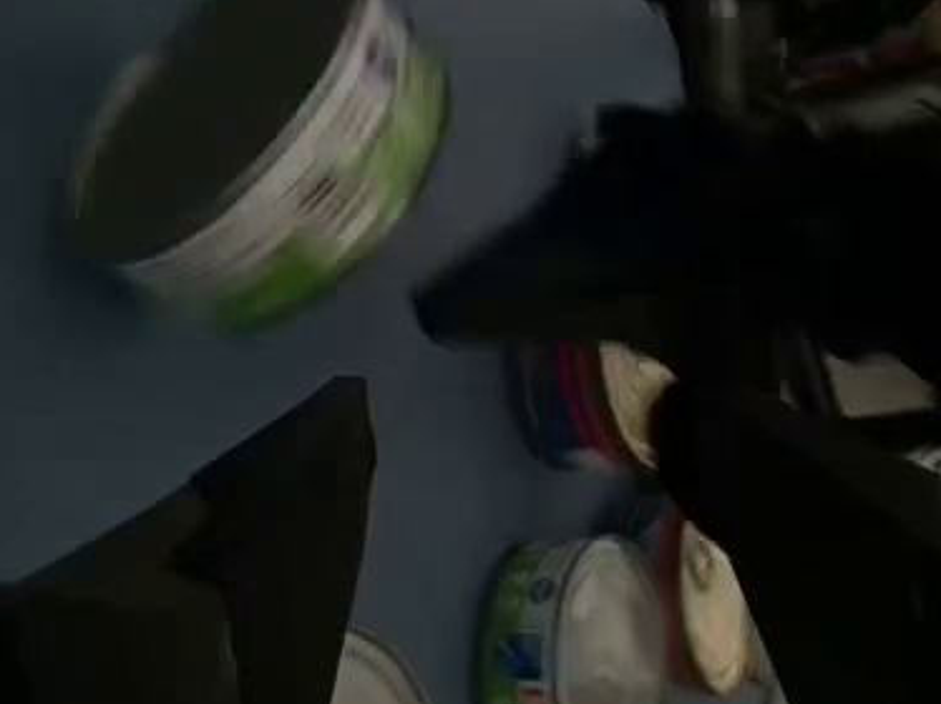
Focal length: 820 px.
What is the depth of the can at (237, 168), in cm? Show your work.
Actual span ≈ 7.6 cm
Edges: (121, 273), (404, 19)
Span in the image = √((404 - 121)² + (273 - 19)²) = 380 px
Depth = focal length · actual span / span in the image = 820 · 7.6 / 380 = 16.4 cm
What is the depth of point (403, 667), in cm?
20.2
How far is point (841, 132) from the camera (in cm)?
18.3
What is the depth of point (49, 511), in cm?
17.6
